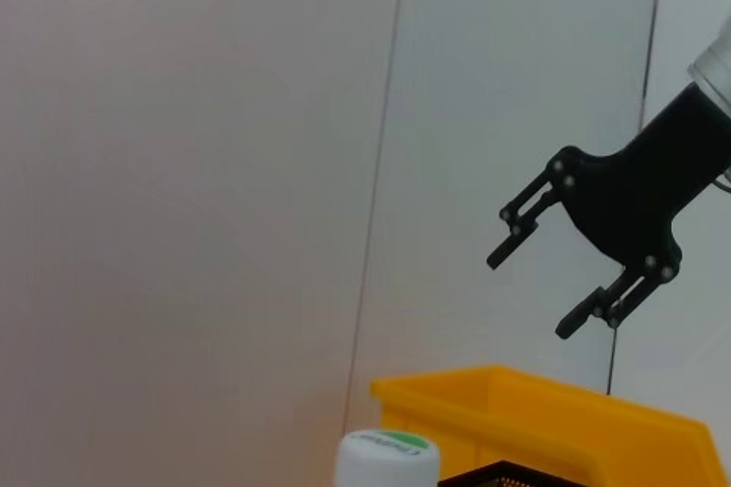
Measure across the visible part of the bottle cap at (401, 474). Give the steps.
Actual size ~ 3.0 cm
Endpoints: (336, 470), (438, 477)
Size in pixels = sqrt((438 - 336)**2 + (477 - 470)**2) = 102 px
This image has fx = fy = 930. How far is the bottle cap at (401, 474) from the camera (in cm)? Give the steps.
Depth = focal length * actual size / size in pixels = 930 * 3.0 / 102 = 27.4 cm
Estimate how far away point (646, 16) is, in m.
1.017
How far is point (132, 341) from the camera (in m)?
0.528
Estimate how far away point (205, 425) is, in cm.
57.6
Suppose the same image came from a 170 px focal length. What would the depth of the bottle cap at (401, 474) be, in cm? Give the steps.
Depth = focal length * actual size / size in pixels = 170 * 3.0 / 102 = 5.0 cm
